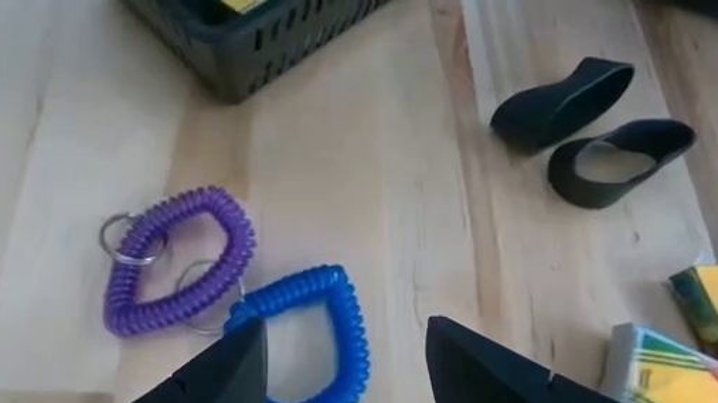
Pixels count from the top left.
Along the approach direction, how far must the gripper still advance to reach the black basket at <238, 48>? Answer: Along the tool axis, the black basket at <238, 48> sits beyond the tool tip by 6.2 cm.
Estimate how far the black basket at <238, 48> sits to the left or right of the gripper tips. Answer: The side-to-side move that centers the gripper on the black basket at <238, 48> is 3.4 cm left.
Homework: given the wrist camera view, must the robot's hand move up or down to point directly at the black basket at <238, 48>? Answer: To point straight at the black basket at <238, 48>, the robot's hand shifts in its camera picture up.
